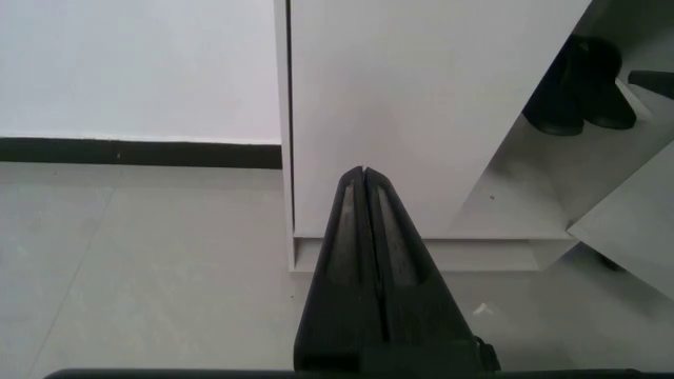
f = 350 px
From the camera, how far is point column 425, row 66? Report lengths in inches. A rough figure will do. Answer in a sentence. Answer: Looking through the camera, point column 425, row 66 is about 14 inches away.
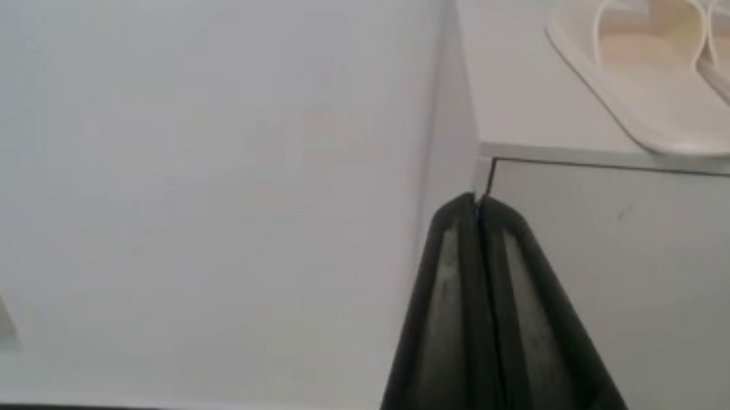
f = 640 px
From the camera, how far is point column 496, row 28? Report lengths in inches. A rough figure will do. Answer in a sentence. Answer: Looking through the camera, point column 496, row 28 is about 21 inches away.
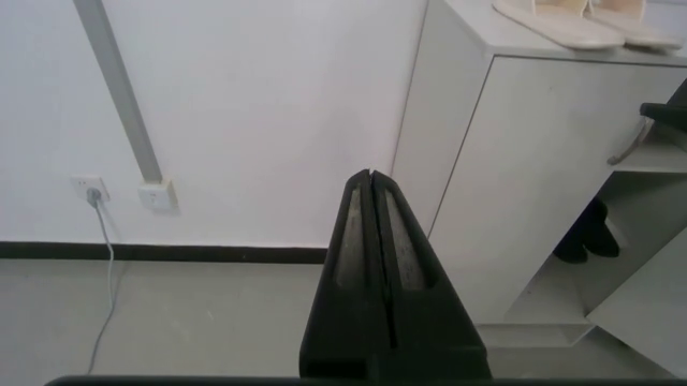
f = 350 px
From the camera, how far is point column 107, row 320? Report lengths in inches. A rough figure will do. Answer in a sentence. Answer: Looking through the camera, point column 107, row 320 is about 38 inches away.
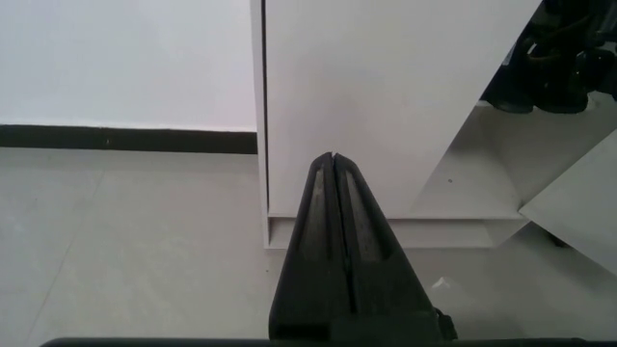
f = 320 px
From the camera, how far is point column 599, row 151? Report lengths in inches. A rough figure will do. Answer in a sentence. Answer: Looking through the camera, point column 599, row 151 is about 19 inches away.
